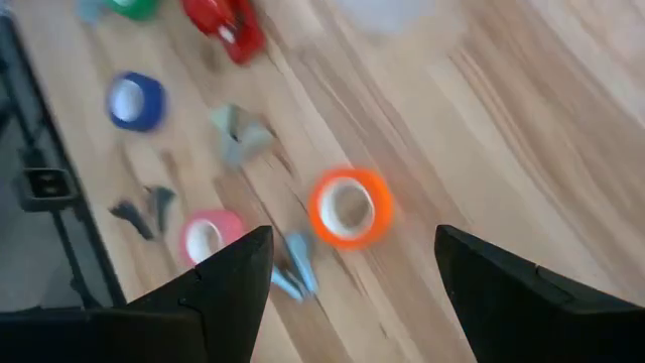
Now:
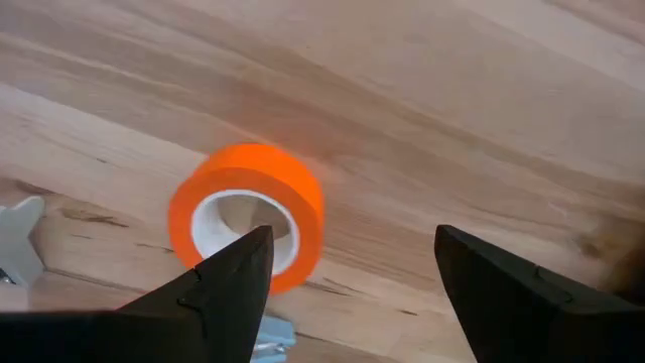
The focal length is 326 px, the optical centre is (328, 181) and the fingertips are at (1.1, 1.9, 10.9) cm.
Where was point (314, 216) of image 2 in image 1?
[385, 209]
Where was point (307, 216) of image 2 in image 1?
[381, 208]
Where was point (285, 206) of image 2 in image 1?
[372, 199]
